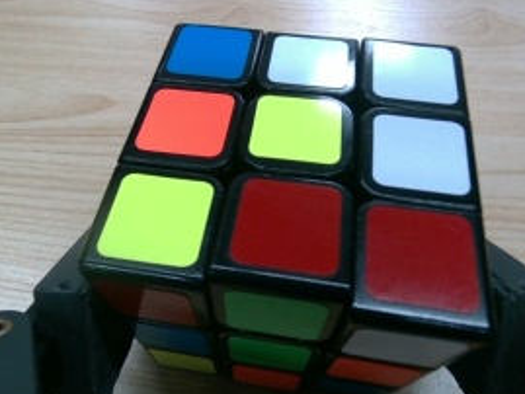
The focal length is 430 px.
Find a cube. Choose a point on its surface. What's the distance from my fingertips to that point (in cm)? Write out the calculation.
Where the fingertips would meet: pixel (272, 239), depth ≈ 11.2 cm
Cube: pixel (143, 256), depth ≈ 5.5 cm
Forward = object depth - fingertip depth = 5.5 - 11.2 = -5.7 cm
Right of the fingertips ≈ -2.1 cm
Down from the fingertips ≈ -0.1 cm
Straight-line distance = √(forward² + right² + down²) = √((-5.7)² + (-2.1)² + (-0.1)²) = 6.1 cm
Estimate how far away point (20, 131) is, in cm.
15.0
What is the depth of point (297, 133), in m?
0.065
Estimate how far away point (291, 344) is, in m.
0.065
